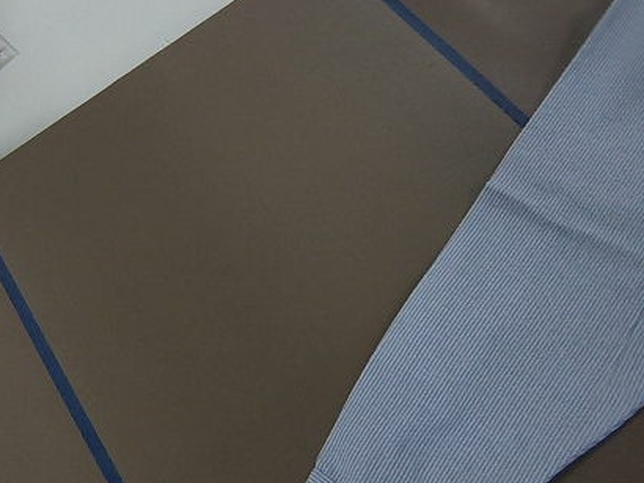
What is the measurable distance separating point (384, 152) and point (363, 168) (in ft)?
0.068

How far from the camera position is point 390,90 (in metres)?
0.602

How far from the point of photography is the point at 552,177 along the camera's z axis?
55.3 centimetres

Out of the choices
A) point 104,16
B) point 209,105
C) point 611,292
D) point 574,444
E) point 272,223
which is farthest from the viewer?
point 104,16

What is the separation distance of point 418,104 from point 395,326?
0.612 feet

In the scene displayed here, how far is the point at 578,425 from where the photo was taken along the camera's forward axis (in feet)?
1.592

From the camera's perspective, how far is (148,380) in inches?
20.88

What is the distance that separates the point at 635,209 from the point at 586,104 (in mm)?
91

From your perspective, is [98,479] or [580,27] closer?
[98,479]

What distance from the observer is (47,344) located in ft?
1.805

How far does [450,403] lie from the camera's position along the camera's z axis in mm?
498

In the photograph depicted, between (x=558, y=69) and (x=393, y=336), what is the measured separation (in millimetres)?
252

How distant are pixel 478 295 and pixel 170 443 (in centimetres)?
24.1

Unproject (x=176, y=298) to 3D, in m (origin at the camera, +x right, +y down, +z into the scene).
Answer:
(-0.111, 0.044, 0.553)

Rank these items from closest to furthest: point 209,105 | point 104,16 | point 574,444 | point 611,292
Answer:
point 574,444
point 611,292
point 209,105
point 104,16

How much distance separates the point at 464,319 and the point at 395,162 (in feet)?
0.445

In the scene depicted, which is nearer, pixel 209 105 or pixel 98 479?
pixel 98 479

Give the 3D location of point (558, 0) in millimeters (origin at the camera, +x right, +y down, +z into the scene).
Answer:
(192, -197, 616)

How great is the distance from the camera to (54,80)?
30.72 inches

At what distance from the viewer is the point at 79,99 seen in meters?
0.765

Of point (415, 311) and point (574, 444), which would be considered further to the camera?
point (415, 311)

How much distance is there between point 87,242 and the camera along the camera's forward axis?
1.907 feet

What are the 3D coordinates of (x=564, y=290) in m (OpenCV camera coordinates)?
(0.166, 0.034, 0.521)
